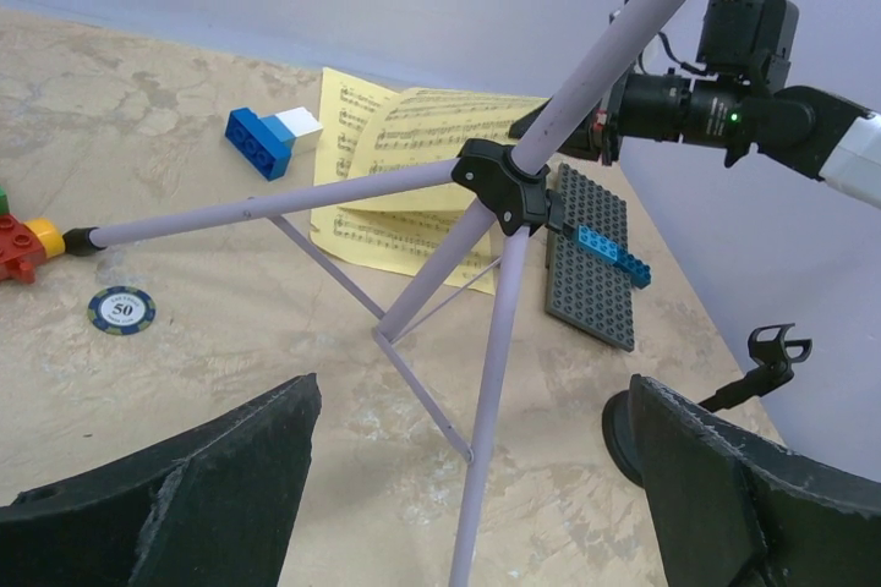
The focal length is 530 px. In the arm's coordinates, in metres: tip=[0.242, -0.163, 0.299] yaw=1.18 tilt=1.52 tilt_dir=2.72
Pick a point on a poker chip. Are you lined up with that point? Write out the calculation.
Poker chip: pixel (122, 310)
Where the gripper would land, going straight down: (257, 568)
Error right in the image ≈ -0.137 m
Error up in the image ≈ 0.154 m
Image right, in the arm's axes = (cos(yaw), sin(yaw)) = (cos(1.18), sin(1.18)) = (0.381, 0.925)
Image up, in the arm's axes = (-sin(yaw), cos(yaw)) = (-0.925, 0.381)
Move = error right · image right + error up · image up = -0.137 · (0.381, 0.925) + 0.154 · (-0.925, 0.381) = (-0.195, -0.068) m
New position = tip + move = (0.242, -0.163) + (-0.195, -0.068) = (0.047, -0.231) m
Distance to move = √((-0.195)² + (-0.068)²) = 0.207 m
Lined up (within 0.02 m)? 0.207 ≥ 0.02, so no
